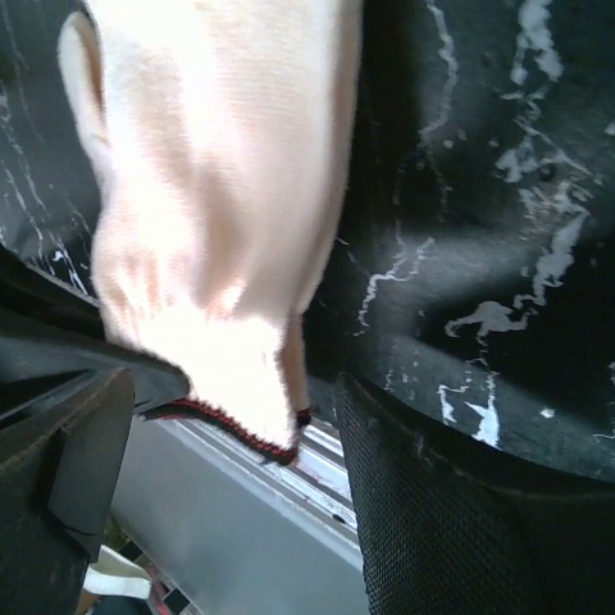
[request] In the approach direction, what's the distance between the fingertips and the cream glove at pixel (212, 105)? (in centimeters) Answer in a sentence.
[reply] The approach depth from the fingertips to the cream glove at pixel (212, 105) is about 4.3 centimeters.
